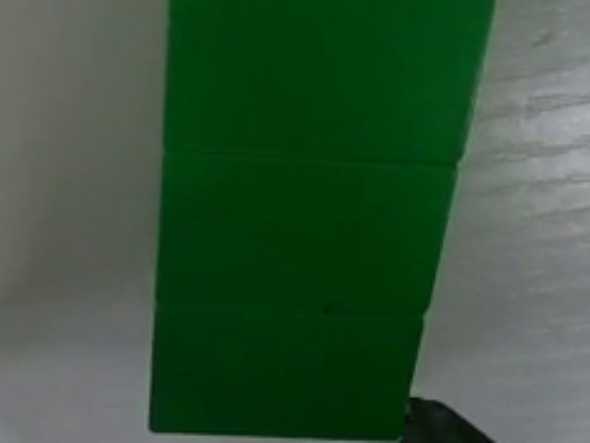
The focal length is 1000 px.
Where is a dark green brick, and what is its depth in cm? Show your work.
Position in the image: (262, 231)
Edge pixels: (162, 228), (440, 242)
Size in pixels = sqrt((440 - 162)**2 + (242 - 228)**2) = 278 px
True size ~ 3.1 cm
Depth = focal length * true size / size in pixels = 1000 * 3.1 / 278 = 11.2 cm
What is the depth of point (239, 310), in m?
0.116
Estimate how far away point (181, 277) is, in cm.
11.4
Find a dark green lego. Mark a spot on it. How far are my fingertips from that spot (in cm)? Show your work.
Where the fingertips would meet: pixel (162, 421), depth ~ 14.9 cm
Dark green lego: pixel (330, 24), depth ~ 9.8 cm
Ahead = object depth - fingertip depth = 9.8 - 14.9 = -5.1 cm
Right of the fingertips ~ 1.9 cm
Down from the fingertips ~ -4.5 cm
Total distance = sqrt(ahead**2 + right**2 + down**2) = sqrt((-5.1)**2 + 1.9**2 + (-4.5)**2) = 7.1 cm
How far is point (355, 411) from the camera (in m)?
0.123
